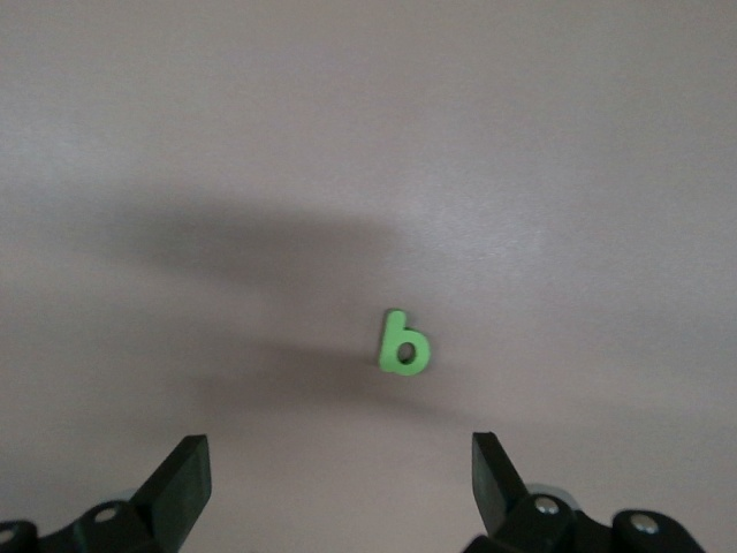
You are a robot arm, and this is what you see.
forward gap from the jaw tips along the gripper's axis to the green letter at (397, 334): 6.5cm
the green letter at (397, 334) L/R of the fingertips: Right
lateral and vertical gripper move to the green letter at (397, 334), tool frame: 2.5cm to the right, then 2.4cm up
